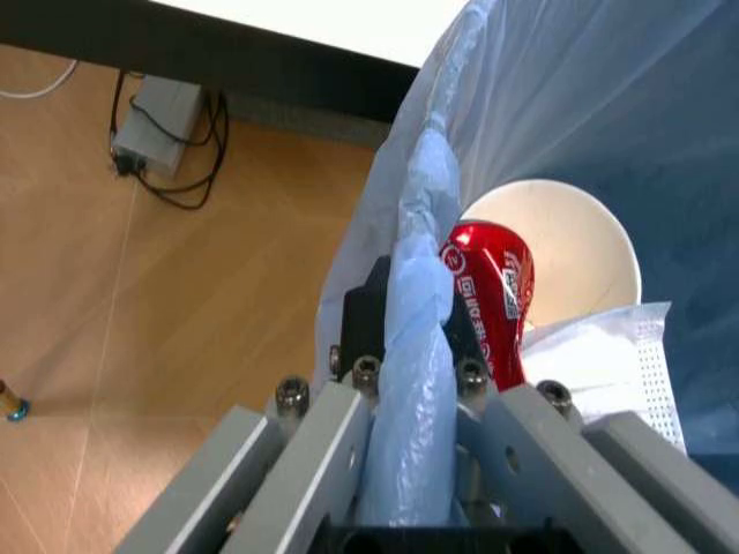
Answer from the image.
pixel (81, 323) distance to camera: 0.787 m
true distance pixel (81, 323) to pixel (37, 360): 0.087 m
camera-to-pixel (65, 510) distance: 0.685 m
